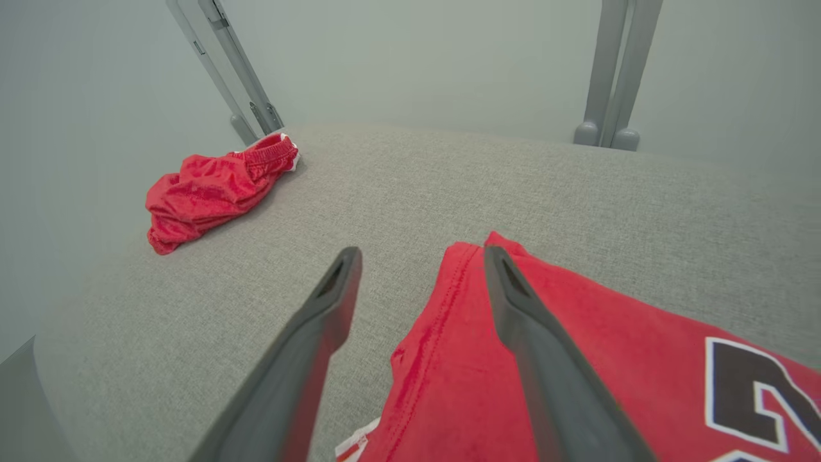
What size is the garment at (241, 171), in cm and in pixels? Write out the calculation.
True size ~ 18.7 cm
Endpoints: (151, 219), (294, 144)
Size in pixels = sqrt((294 - 151)**2 + (219 - 144)**2) = 161 px
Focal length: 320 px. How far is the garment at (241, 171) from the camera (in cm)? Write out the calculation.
Depth = focal length * true size / size in pixels = 320 * 18.7 / 161 = 37.2 cm
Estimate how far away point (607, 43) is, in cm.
50.5
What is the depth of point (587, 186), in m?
0.295
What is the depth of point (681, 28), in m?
0.438
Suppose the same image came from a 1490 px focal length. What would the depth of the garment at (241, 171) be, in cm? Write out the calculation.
Depth = focal length * true size / size in pixels = 1490 * 18.7 / 161 = 173.1 cm
